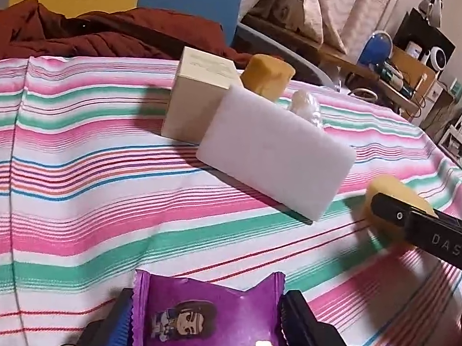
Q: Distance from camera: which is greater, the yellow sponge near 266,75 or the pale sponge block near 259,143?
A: the yellow sponge
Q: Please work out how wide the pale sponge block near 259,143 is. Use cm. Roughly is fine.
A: 6 centimetres
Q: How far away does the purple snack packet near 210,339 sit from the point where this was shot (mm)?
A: 92 millimetres
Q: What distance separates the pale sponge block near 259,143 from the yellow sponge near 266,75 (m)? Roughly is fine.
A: 0.14 metres
